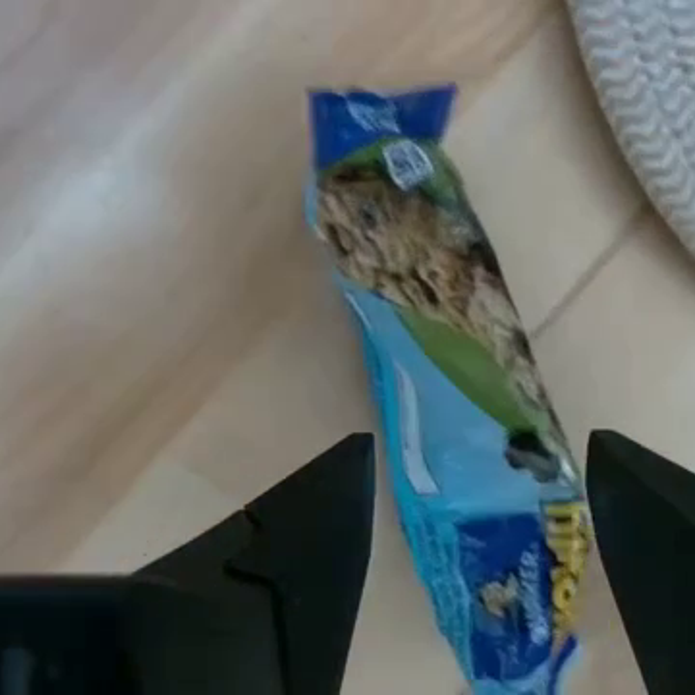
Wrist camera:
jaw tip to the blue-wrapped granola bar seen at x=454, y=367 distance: 1.9 cm.
